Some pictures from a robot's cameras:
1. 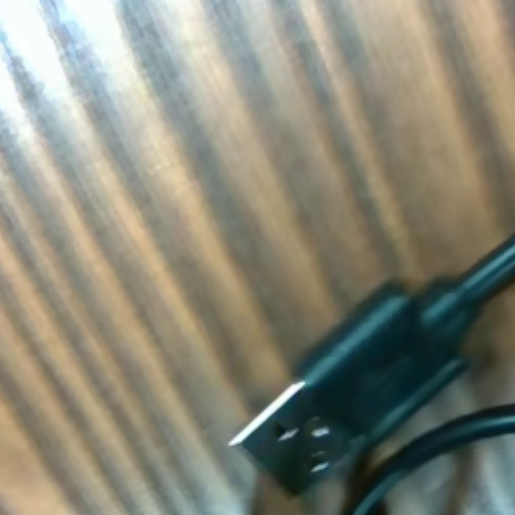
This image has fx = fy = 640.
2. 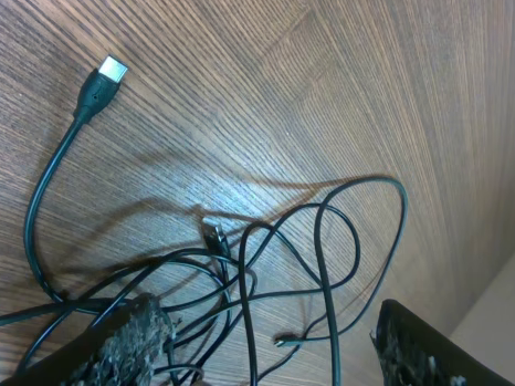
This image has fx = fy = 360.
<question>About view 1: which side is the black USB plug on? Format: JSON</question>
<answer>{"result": "right"}</answer>
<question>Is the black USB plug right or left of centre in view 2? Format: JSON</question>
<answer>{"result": "left"}</answer>
